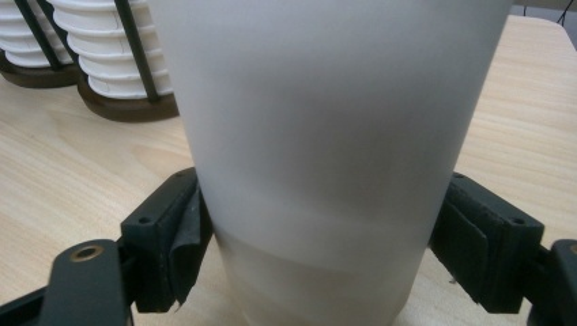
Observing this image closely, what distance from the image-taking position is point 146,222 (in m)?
0.062

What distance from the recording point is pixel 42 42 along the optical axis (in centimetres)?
21.2

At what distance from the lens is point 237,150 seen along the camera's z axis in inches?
2.02

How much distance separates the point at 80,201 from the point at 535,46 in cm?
37.9

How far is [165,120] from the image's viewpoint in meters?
0.201

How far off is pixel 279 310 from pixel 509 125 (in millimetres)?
197

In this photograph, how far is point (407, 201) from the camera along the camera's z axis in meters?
0.055

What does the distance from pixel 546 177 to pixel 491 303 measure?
0.444ft

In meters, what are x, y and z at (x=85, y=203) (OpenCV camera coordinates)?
(-0.105, 0.021, 0.152)

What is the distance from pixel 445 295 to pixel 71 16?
0.752 feet

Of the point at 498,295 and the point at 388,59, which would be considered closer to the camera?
the point at 388,59

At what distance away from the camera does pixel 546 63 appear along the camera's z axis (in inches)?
9.80

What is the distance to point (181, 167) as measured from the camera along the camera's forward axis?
0.169m

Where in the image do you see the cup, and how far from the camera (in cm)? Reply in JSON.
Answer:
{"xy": [327, 162], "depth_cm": 4.7}

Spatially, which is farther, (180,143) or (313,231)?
(180,143)

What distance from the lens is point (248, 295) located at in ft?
0.251

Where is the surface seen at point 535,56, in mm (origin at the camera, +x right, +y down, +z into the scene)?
(217, -93, 257)

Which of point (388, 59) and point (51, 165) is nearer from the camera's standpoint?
point (388, 59)
